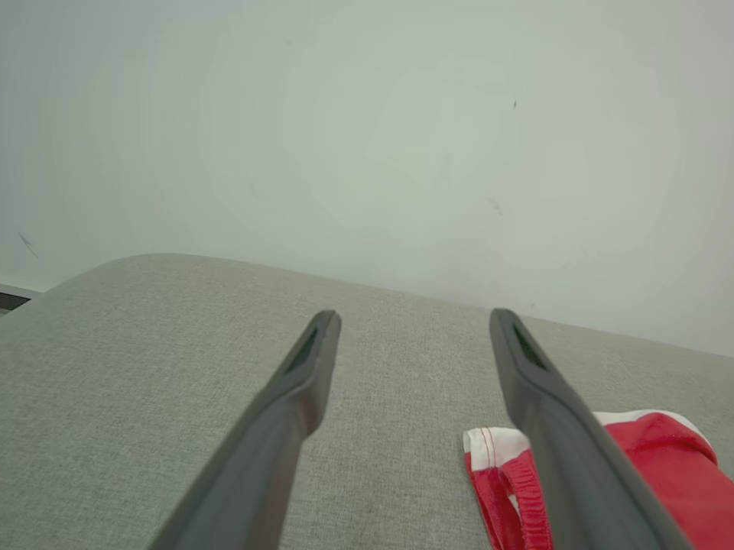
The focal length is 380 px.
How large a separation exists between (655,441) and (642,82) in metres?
0.55

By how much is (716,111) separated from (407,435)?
27.05 inches

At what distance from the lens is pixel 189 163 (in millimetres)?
651

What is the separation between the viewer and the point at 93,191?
693 mm

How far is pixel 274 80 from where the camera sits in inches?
22.69

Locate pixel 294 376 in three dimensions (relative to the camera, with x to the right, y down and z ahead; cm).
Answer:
(-1.5, 2.1, 7.9)

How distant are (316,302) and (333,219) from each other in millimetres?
306

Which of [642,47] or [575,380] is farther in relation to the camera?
[642,47]

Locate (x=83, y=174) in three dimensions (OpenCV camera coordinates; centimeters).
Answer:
(-49.5, -17.6, 68.0)

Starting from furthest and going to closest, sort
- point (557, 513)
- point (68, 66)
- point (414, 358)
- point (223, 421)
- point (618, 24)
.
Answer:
point (68, 66) → point (618, 24) → point (414, 358) → point (223, 421) → point (557, 513)

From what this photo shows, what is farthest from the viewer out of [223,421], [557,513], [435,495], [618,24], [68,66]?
[68,66]

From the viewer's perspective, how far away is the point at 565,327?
16.64 inches

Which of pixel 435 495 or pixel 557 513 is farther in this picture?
pixel 435 495

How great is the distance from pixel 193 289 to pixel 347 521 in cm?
27.2

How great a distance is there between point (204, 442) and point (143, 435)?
0.04 m

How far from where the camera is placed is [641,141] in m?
0.55

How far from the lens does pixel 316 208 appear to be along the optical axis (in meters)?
0.66

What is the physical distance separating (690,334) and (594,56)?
57.9 centimetres

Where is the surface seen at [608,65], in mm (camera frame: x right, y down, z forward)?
(357, -313, 507)

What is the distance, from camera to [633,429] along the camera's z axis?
0.21 meters

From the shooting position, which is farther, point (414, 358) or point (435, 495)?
point (414, 358)

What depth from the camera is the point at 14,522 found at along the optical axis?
175 mm

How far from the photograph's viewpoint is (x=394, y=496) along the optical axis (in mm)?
205
